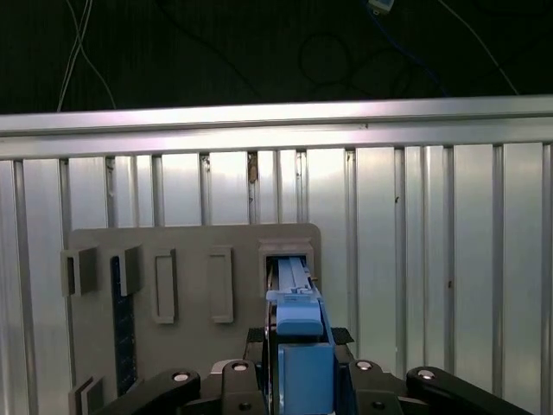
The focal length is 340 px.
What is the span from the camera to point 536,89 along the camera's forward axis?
3.474 feet

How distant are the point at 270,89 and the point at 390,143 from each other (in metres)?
0.89

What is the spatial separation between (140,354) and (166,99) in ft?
3.23

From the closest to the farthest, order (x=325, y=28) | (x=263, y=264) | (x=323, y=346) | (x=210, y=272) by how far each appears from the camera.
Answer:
1. (x=323, y=346)
2. (x=263, y=264)
3. (x=210, y=272)
4. (x=325, y=28)

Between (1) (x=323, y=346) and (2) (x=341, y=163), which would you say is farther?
(2) (x=341, y=163)

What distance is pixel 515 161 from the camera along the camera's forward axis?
27.6 centimetres

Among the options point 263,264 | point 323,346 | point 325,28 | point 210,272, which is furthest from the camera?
point 325,28

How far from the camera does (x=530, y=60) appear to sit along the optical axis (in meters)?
1.06

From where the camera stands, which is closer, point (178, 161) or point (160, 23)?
point (178, 161)

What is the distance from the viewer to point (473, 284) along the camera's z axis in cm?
28.2

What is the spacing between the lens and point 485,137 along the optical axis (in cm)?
27.5

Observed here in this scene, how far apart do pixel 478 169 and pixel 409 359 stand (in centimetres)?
16.8

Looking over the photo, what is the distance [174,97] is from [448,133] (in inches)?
39.44

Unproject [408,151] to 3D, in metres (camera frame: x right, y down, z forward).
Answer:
(0.109, -0.049, 0.279)

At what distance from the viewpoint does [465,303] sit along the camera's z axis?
283 millimetres

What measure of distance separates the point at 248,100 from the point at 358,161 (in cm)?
89.2

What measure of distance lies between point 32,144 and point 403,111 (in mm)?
310

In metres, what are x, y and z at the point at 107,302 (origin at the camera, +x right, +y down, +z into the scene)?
(-0.139, 0.076, 0.283)

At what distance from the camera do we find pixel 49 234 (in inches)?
11.43

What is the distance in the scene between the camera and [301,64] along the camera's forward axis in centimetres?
108.8

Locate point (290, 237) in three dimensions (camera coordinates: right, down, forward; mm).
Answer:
(13, 21, 276)

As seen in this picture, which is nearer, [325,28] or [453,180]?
[453,180]

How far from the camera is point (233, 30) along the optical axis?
108.9 cm
